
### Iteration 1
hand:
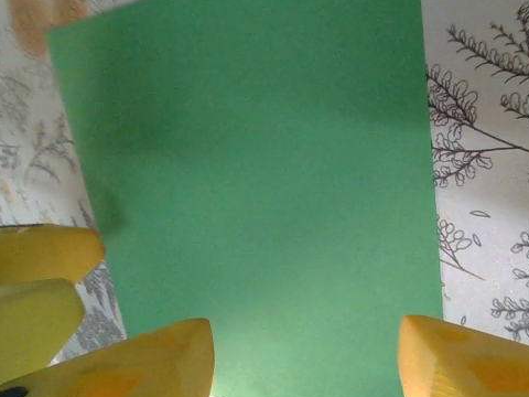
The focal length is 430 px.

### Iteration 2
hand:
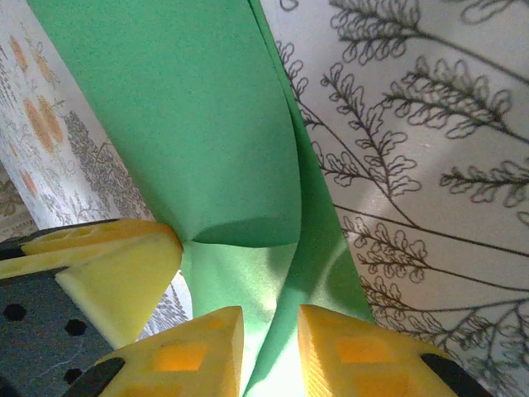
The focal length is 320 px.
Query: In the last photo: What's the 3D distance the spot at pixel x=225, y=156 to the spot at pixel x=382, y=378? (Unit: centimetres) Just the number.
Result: 6.4
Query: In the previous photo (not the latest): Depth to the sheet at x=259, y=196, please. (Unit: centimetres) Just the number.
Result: 16.5
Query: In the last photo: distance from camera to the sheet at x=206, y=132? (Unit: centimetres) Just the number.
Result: 9.2
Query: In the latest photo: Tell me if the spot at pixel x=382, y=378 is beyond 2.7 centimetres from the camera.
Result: Yes
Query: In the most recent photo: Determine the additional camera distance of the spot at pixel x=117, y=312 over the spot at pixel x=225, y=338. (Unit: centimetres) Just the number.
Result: 3.3
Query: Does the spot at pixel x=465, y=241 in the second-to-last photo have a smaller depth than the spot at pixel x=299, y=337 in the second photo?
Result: No
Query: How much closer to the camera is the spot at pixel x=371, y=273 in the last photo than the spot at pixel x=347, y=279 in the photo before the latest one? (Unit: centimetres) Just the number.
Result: 8.0
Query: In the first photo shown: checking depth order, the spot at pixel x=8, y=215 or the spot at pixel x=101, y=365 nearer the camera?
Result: spot at pixel x=101, y=365
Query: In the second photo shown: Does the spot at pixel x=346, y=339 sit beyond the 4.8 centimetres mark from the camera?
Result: Yes
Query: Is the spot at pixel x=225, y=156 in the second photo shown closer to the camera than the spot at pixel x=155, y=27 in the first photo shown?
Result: Yes
